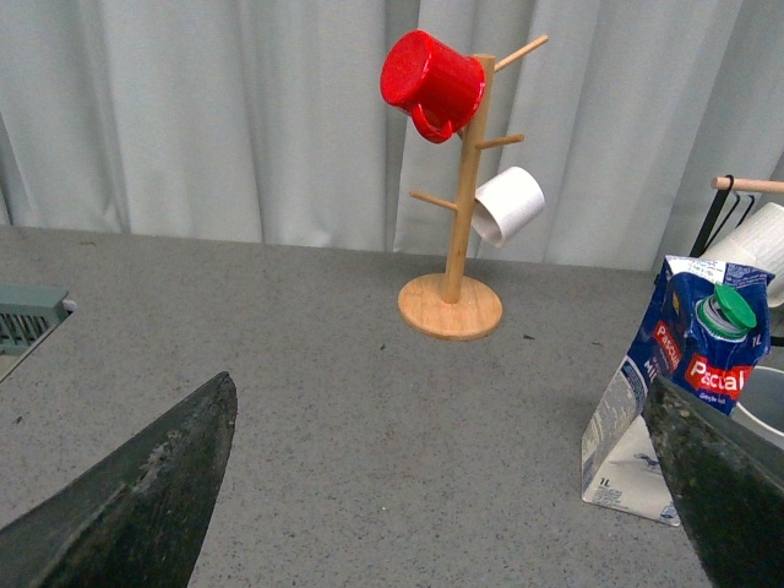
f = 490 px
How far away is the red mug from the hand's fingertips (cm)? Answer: Something like 37.0 centimetres.
